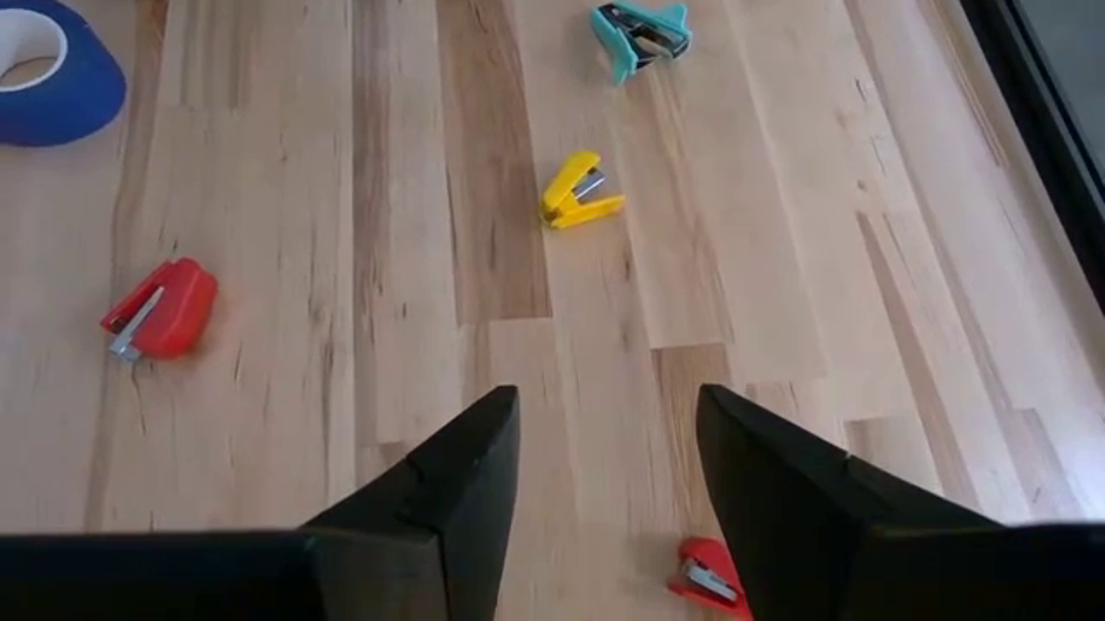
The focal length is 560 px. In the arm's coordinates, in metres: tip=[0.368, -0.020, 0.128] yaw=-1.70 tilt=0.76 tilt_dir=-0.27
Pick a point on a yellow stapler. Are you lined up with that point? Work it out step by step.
Yellow stapler: pixel (580, 178)
Spot straight below the gripper: (544, 481)
Error right in the image ~ 0.013 m
Error up in the image ~ 0.139 m
Image right, in the arm's axes = (cos(yaw), sin(yaw)) = (cos(-1.70), sin(-1.70)) = (-0.129, -0.992)
Image up, in the arm's axes = (-sin(yaw), cos(yaw)) = (0.992, -0.129)
Move = error right * image right + error up * image up = 0.013 * (-0.129, -0.992) + 0.139 * (0.992, -0.129) = (0.136, -0.031) m
Goal = tip + move = (0.368, -0.020) + (0.136, -0.031) = (0.504, -0.051) m
Distance to move = sqrt(0.136**2 + (-0.031)**2) = 0.139 m
Lined up (within 0.02 m)? 0.139 >= 0.02, so no
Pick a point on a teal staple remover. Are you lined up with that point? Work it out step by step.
Teal staple remover: pixel (643, 35)
Spot straight below the gripper: (544, 481)
Error right in the image ~ 0.050 m
Error up in the image ~ 0.241 m
Image right, in the arm's axes = (cos(yaw), sin(yaw)) = (cos(-1.70), sin(-1.70)) = (-0.129, -0.992)
Image up, in the arm's axes = (-sin(yaw), cos(yaw)) = (0.992, -0.129)
Move = error right * image right + error up * image up = 0.050 * (-0.129, -0.992) + 0.241 * (0.992, -0.129) = (0.233, -0.081) m
Goal = tip + move = (0.368, -0.020) + (0.233, -0.081) = (0.601, -0.101) m
Distance to move = sqrt(0.233**2 + (-0.081)**2) = 0.247 m
Lined up (within 0.02 m)? 0.247 >= 0.02, so no
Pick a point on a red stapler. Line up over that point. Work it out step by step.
Red stapler: pixel (156, 321)
Spot straight below the gripper: (544, 481)
Error right in the image ~ -0.154 m
Error up in the image ~ 0.055 m
Image right, in the arm's axes = (cos(yaw), sin(yaw)) = (cos(-1.70), sin(-1.70)) = (-0.129, -0.992)
Image up, in the arm's axes = (-sin(yaw), cos(yaw)) = (0.992, -0.129)
Move = error right * image right + error up * image up = -0.154 * (-0.129, -0.992) + 0.055 * (0.992, -0.129) = (0.074, 0.146) m
Goal = tip + move = (0.368, -0.020) + (0.074, 0.146) = (0.442, 0.126) m
Distance to move = sqrt(0.074**2 + 0.146**2) = 0.164 m
Already lined up (within 0.02 m)? 0.164 >= 0.02, so no
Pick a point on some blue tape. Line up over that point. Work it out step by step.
Blue tape: pixel (63, 104)
Spot straight below the gripper: (544, 481)
Error right in the image ~ -0.212 m
Error up in the image ~ 0.147 m
Image right, in the arm's axes = (cos(yaw), sin(yaw)) = (cos(-1.70), sin(-1.70)) = (-0.129, -0.992)
Image up, in the arm's axes = (-sin(yaw), cos(yaw)) = (0.992, -0.129)
Move = error right * image right + error up * image up = -0.212 * (-0.129, -0.992) + 0.147 * (0.992, -0.129) = (0.173, 0.191) m
Goal = tip + move = (0.368, -0.020) + (0.173, 0.191) = (0.541, 0.171) m
Distance to move = sqrt(0.173**2 + 0.191**2) = 0.258 m
Already lined up (within 0.02 m)? 0.258 >= 0.02, so no
